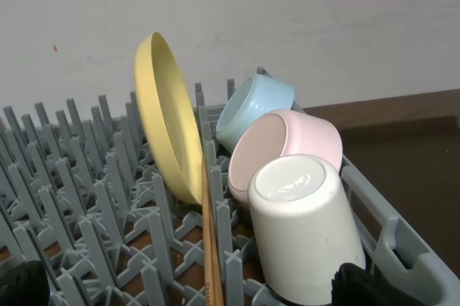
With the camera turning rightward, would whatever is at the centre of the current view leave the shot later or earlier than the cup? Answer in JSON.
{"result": "earlier"}
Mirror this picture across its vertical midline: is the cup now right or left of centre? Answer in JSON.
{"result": "left"}
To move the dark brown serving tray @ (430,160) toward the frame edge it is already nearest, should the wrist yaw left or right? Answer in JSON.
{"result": "left"}
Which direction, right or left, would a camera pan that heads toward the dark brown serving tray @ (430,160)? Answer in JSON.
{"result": "right"}
